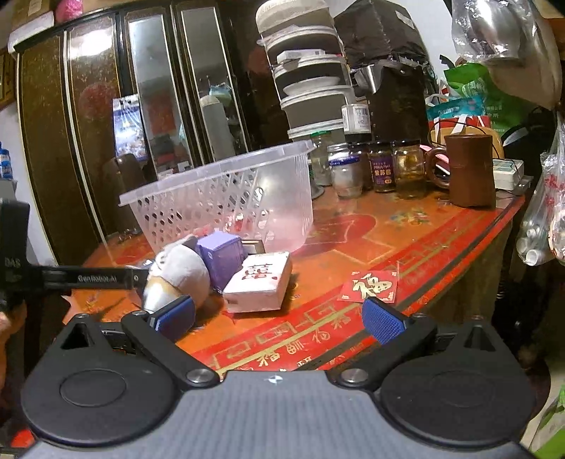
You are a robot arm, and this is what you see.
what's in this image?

A gripper's view of a cluttered orange-red patterned table with small boxes, a plastic bin, jars and a mug, with cabinets and stacked containers behind.

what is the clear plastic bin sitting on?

It's on the orange-red patterned table.

Which is the more distant of the point at (292, 293) and the brown mug @ (470, 169)?

The brown mug @ (470, 169).

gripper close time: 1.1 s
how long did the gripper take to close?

1.1 s

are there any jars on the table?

Yes, there are several jars on the table.

